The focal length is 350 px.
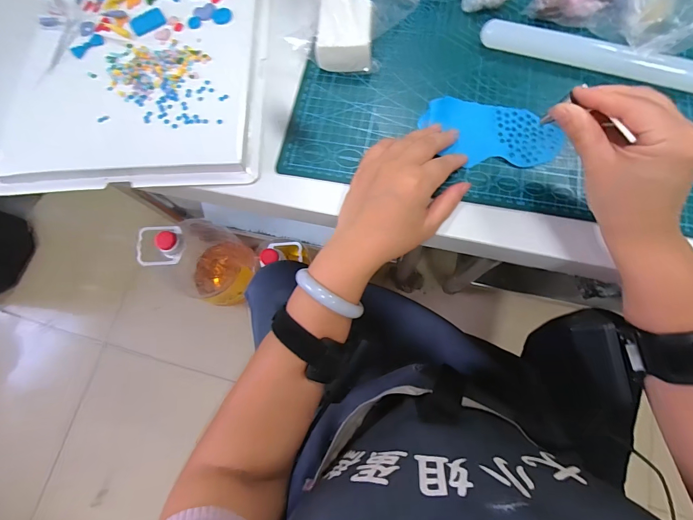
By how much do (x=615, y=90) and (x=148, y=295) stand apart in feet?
4.17

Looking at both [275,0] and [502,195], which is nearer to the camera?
[502,195]

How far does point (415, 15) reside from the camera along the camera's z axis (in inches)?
14.99

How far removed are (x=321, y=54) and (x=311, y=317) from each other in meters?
0.26

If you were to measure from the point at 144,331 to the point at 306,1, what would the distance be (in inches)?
43.68

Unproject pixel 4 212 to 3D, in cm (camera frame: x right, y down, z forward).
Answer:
(-108.0, -15.4, 112.6)

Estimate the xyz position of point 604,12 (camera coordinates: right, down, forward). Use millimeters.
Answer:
(256, -247, 334)

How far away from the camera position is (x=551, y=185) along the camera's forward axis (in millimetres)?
319

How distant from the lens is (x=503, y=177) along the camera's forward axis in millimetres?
325

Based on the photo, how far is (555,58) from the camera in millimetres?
352

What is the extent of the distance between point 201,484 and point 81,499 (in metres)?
1.25

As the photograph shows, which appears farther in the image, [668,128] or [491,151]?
[491,151]

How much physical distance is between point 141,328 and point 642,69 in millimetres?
1323

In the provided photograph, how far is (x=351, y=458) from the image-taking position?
0.965 ft

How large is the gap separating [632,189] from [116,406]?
4.504 feet

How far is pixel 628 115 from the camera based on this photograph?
0.744ft

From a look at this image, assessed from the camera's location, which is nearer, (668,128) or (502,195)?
(668,128)

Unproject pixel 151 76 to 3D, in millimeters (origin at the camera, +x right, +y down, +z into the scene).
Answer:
(-203, -192, 360)

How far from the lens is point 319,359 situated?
0.30 metres

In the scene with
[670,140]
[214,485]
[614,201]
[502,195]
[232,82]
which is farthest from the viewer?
[232,82]

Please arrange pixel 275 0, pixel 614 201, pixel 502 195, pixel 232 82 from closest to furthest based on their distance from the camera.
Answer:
pixel 614 201 < pixel 502 195 < pixel 232 82 < pixel 275 0

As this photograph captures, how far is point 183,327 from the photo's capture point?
1276mm

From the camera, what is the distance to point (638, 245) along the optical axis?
246mm
